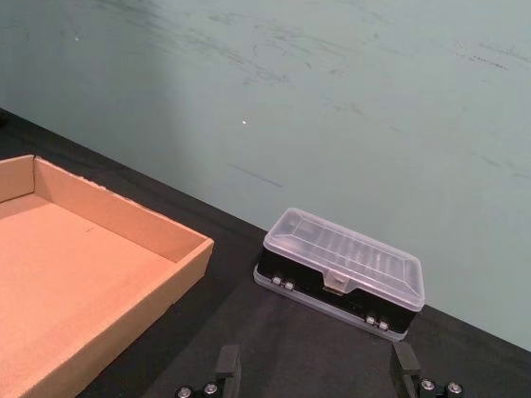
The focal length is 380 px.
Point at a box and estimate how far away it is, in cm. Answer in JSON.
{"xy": [324, 266], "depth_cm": 33.6}
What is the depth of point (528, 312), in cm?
64.3
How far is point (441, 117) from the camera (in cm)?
58.7
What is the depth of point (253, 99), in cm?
68.0
